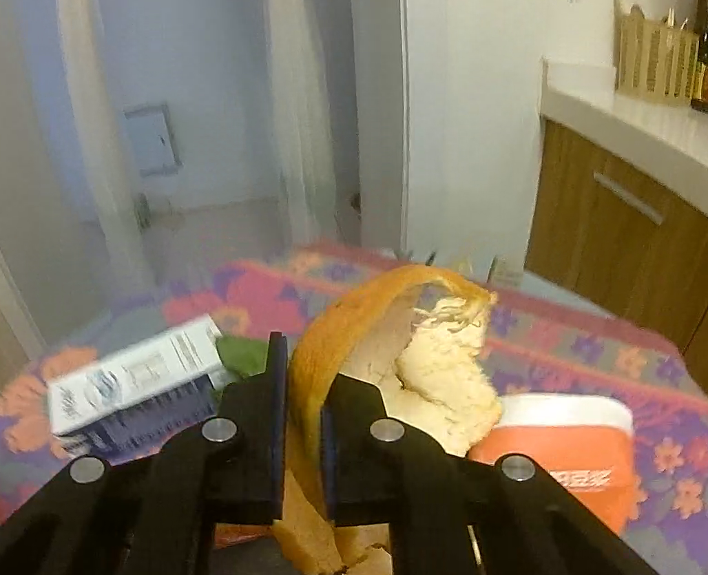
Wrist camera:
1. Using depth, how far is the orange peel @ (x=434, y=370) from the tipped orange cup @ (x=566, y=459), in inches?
5
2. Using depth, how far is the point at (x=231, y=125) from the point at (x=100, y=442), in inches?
76
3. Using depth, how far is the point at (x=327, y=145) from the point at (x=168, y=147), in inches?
51
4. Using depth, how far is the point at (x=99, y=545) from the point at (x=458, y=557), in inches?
2
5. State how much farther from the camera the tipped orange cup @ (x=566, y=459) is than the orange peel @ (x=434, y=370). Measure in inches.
2
